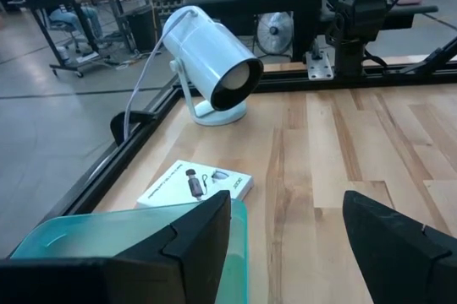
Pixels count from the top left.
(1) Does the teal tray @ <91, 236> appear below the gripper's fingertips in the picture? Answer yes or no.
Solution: Yes
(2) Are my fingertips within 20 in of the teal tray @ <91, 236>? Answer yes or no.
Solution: Yes
